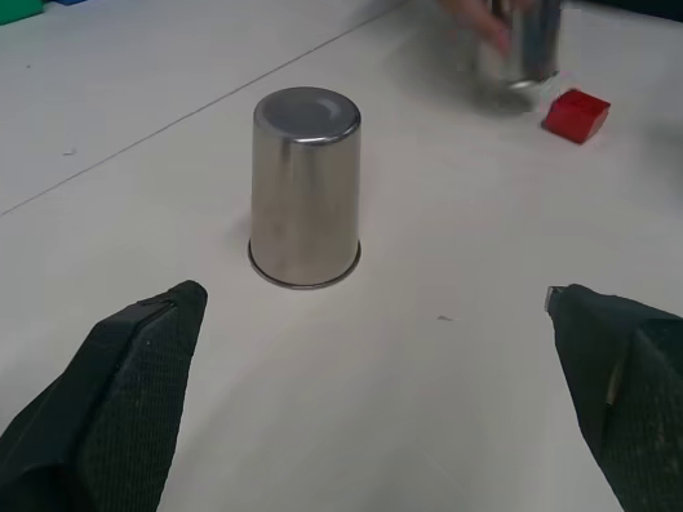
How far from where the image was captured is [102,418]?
0.199ft

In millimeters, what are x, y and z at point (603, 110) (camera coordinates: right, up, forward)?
(181, 101, 352)

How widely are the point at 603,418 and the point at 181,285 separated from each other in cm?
7.8

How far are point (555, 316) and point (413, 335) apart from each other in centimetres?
13.7

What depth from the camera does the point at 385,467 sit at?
0.612ft

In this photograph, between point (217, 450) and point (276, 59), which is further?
point (276, 59)

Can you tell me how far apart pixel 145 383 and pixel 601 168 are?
344 millimetres

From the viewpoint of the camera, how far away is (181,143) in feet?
1.089

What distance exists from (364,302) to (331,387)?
50 mm

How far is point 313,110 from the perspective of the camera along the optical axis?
0.216m

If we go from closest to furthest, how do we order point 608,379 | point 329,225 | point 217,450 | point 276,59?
point 608,379
point 217,450
point 329,225
point 276,59

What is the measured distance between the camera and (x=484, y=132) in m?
0.364

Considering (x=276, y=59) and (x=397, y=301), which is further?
(x=276, y=59)

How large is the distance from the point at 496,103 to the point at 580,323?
34.0cm

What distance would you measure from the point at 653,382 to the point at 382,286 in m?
0.187

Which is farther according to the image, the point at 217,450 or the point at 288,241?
the point at 288,241

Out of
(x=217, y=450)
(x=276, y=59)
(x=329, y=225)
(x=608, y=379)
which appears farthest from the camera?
(x=276, y=59)

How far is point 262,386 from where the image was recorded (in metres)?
0.211

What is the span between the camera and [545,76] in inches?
14.09

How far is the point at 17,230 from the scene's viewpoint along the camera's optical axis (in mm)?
268

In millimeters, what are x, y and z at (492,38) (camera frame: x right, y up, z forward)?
(101, 146, 341)

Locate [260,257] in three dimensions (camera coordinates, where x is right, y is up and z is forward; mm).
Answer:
(-40, -1, 252)

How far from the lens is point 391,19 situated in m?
0.499
